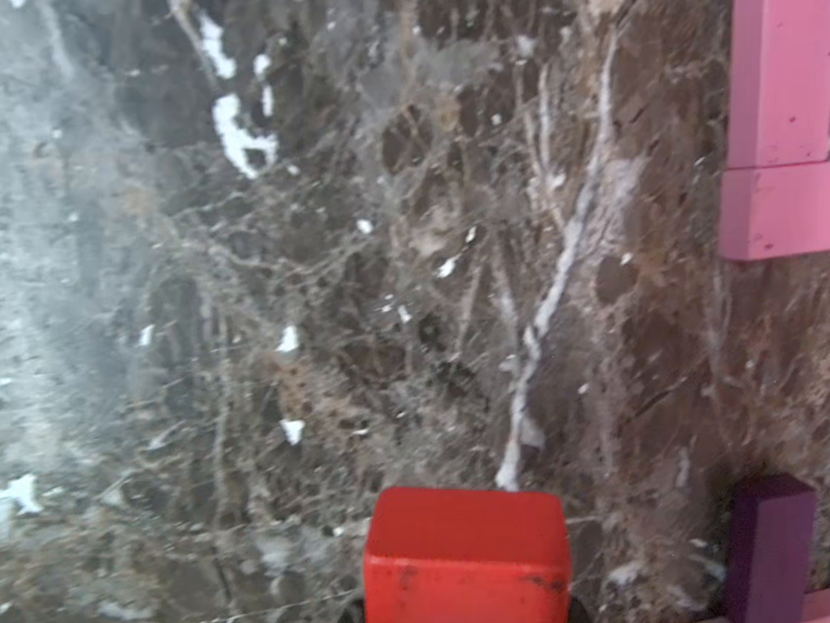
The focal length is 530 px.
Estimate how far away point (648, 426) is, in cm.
20.6
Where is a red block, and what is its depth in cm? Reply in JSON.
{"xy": [470, 554], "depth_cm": 7.3}
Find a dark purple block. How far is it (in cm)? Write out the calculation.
Position in the image: (762, 593)
Edges: (729, 551), (809, 559)
Size in the image = √((809 - 729)² + (559 - 551)²) = 80 px
Actual size ≈ 3.3 cm
Depth = focal length × actual size / size in the image = 530 × 3.3 / 80 = 21.9 cm
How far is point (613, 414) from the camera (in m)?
0.200
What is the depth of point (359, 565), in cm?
18.9
